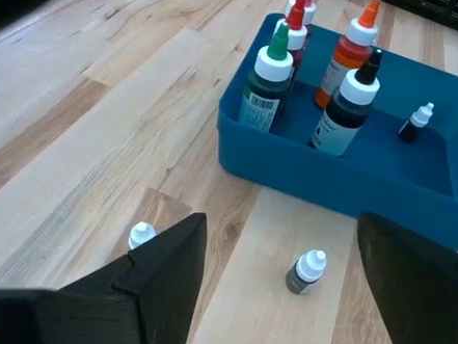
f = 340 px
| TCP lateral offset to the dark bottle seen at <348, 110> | 6.3 cm right |
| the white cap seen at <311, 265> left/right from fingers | 2.7 cm right |
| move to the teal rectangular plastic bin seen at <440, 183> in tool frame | 18.8 cm right, 8.0 cm down, 23.6 cm forward |
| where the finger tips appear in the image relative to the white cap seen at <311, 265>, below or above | above |
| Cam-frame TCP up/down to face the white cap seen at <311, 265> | down |
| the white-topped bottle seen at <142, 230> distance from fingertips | 13.3 cm |
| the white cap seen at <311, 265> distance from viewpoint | 22.6 cm |
